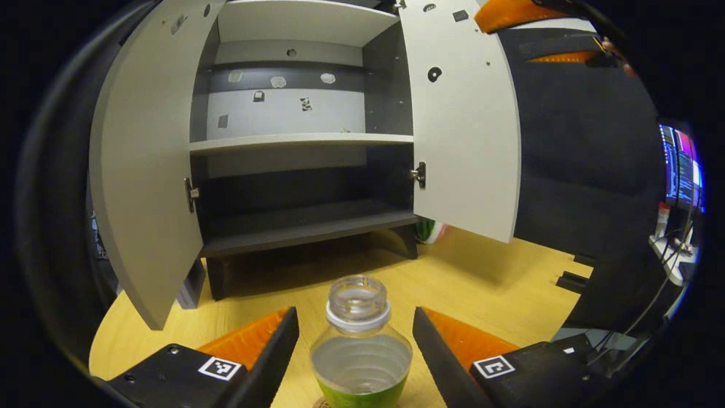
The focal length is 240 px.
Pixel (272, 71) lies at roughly 59.1 centimeters from the camera.
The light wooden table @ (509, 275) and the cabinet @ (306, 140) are 60.2 centimeters apart.
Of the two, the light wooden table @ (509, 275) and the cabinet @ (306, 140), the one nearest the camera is the cabinet.
